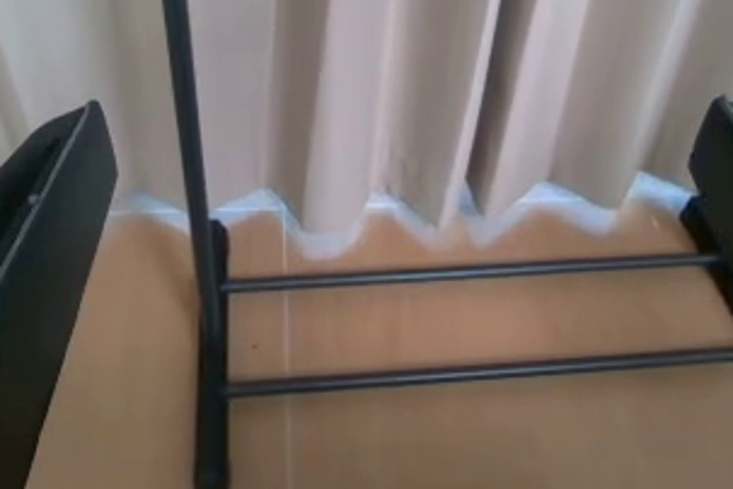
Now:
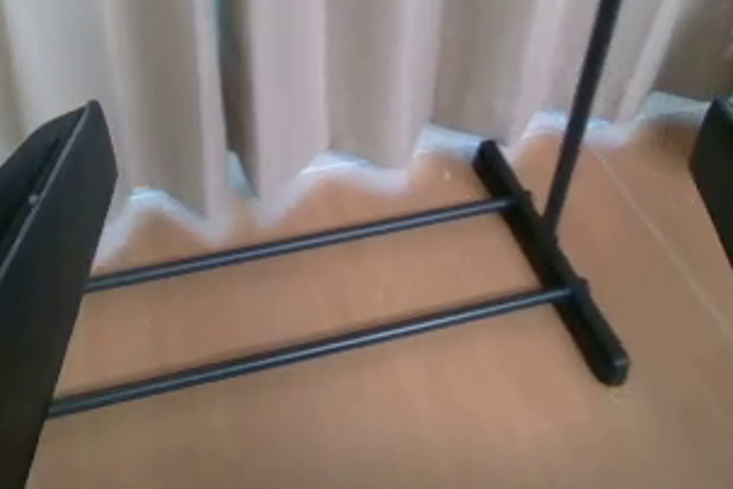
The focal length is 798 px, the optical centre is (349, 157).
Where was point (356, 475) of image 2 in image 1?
[571, 486]
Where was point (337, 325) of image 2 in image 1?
[553, 347]
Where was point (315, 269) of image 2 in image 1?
[533, 293]
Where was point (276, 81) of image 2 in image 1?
[526, 119]
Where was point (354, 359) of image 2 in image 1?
[569, 381]
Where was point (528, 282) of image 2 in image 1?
[731, 337]
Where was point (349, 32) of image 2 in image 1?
[597, 83]
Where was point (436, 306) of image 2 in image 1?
[646, 344]
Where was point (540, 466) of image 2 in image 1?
out of view
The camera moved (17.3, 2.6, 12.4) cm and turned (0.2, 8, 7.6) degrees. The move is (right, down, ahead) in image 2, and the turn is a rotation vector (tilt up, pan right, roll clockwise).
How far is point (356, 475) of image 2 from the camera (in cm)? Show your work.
In image 1: (571, 486)
Lens distortion: small
Without the rotation = (571, 486) rotated by (-0.2, -8, -7.6) degrees = (495, 455)
Disparity in x = 495 - 356 = 139 px
Pixels from centre = 495 - 349 = 146 px
Depth = (focal length * move right - pixels from centre * move ahead) / disparity = (798 * 17.3 - 146 * 12.4) / 139 = (13805.4 - 1810.4) / 139 = 11995 / 139 = 86.3 cm
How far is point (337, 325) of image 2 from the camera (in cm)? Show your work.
In image 1: (553, 347)
Lens distortion: small
Without the rotation = (553, 347) rotated by (-0.2, -8, -7.6) degrees = (461, 324)
Disparity in x = 461 - 337 = 124 px
Pixels from centre = 461 - 349 = 112 px
Depth = (focal length * move right - pixels from centre * move ahead) / disparity = (798 * 17.3 - 112 * 12.4) / 124 = (13805.4 - 1388.8) / 124 = 12416.6 / 124 = 100.1 cm
